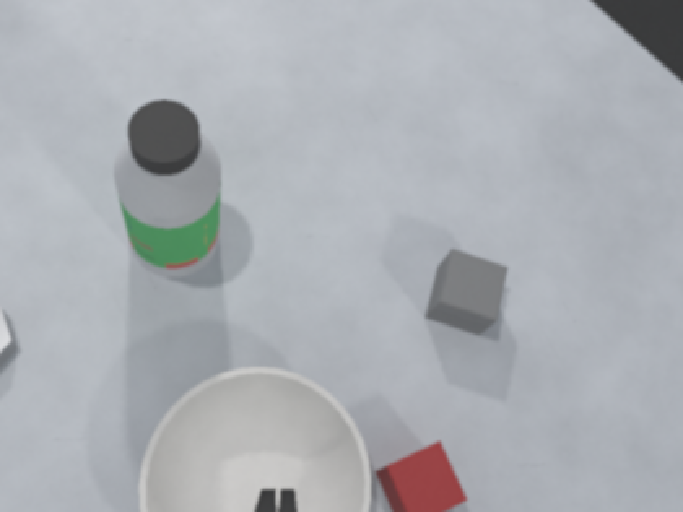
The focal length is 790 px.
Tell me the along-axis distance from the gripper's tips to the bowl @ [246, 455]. roughly 18.9 cm
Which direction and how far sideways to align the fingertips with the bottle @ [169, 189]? 6.3 cm to the left
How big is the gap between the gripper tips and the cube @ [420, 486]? roughly 24.8 cm
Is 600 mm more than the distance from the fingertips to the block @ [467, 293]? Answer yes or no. yes
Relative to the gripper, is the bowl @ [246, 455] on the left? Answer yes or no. yes
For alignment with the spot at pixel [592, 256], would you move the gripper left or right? right
